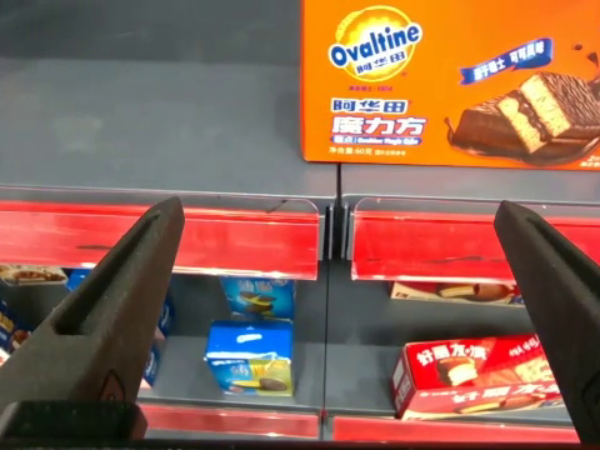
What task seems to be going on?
The gripper seems to be picking or stocking boxed snacks on store shelves.
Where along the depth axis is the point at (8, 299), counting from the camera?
approx. 62.3 cm
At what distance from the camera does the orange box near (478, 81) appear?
approx. 19.0 cm
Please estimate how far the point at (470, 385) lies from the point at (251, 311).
approx. 30.2 cm
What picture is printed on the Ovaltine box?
A chocolate-coated layered cake
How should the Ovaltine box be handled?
Grip it gently by its sides so the cardboard and the cakes inside aren't crushed.
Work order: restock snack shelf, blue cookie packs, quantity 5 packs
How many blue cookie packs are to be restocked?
The work order calls for 5 packs.
